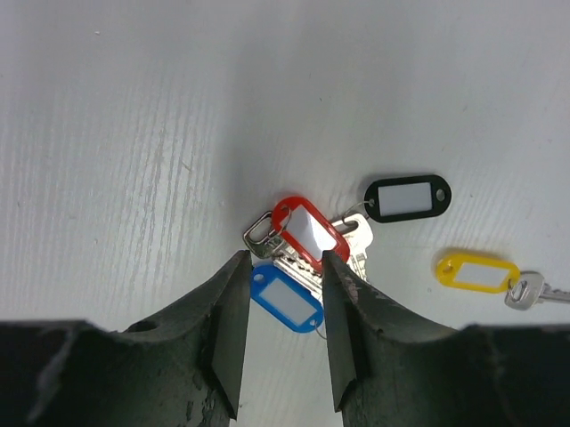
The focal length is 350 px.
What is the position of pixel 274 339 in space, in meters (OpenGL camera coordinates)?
(-0.009, -0.070, -0.192)

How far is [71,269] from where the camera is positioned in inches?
6.54

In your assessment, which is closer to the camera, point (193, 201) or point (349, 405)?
point (349, 405)

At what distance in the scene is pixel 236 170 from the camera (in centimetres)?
16.4

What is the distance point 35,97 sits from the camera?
0.474 feet

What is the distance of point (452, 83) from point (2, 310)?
0.803 ft

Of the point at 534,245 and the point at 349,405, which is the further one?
the point at 534,245

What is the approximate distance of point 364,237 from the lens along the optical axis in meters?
0.181

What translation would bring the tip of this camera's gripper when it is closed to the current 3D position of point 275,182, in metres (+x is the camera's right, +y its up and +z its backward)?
(-0.005, 0.034, -0.019)

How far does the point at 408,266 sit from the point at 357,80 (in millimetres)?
102

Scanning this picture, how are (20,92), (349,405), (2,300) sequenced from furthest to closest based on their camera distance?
1. (2,300)
2. (20,92)
3. (349,405)

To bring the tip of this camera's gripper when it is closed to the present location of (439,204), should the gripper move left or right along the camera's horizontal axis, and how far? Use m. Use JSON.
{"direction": "right", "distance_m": 0.079}

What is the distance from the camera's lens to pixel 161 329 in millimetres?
70

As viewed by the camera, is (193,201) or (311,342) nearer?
(193,201)

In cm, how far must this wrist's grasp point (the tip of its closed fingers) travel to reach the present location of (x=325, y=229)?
3.4

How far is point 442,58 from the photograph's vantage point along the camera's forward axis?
164 millimetres

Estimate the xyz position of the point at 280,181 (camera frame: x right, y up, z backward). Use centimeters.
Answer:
(-0.5, 1.5, -16.9)

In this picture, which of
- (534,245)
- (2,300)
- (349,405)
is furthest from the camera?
(534,245)

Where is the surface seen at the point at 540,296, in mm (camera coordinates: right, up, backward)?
(152, -51, -209)

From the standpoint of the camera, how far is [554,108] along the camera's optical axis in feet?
0.587

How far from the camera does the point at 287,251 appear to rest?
0.178 metres

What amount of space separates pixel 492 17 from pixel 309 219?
129mm

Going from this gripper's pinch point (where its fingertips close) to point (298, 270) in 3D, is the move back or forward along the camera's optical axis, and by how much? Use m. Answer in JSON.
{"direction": "forward", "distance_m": 0.031}

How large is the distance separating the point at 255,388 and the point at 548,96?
0.731ft

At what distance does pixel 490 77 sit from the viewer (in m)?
0.170

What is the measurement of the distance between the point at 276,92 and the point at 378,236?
0.292ft

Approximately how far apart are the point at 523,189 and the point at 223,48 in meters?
0.172
